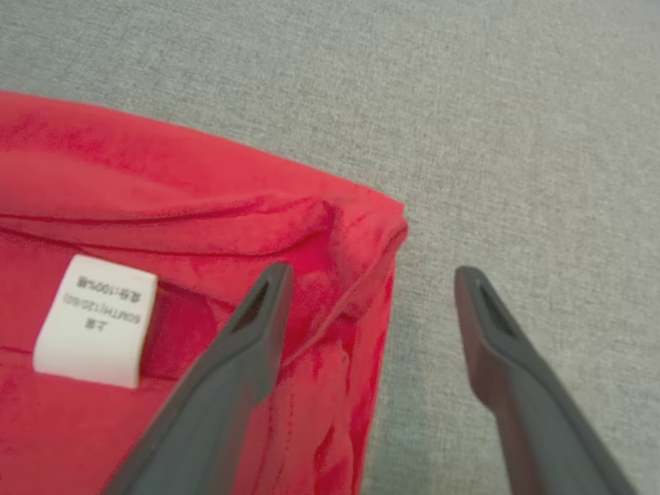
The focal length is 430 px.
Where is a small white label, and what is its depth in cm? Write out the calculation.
Pixel: (88, 348)
Edge pixels: (83, 379), (106, 261)
Size in the image = √((106 − 83)² + (379 − 261)²) = 120 px
Real size ≈ 3.1 cm
Depth = focal length × real size / size in the image = 430 × 3.1 / 120 = 11.1 cm
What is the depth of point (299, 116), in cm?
15.7
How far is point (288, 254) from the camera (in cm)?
12.3
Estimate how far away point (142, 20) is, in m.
0.160
